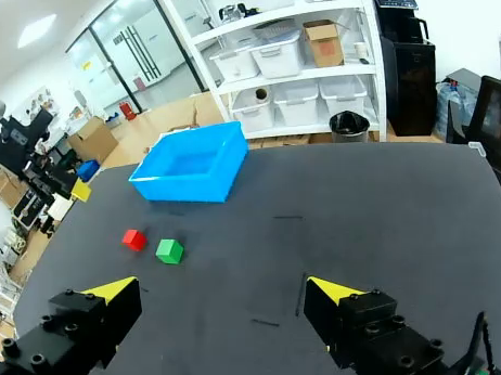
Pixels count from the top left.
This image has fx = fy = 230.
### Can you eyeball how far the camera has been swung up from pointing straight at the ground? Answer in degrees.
49

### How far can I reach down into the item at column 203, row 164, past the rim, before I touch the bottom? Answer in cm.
6.9

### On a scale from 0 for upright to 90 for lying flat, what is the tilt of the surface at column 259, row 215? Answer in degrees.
90

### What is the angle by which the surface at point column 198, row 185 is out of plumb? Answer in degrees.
3

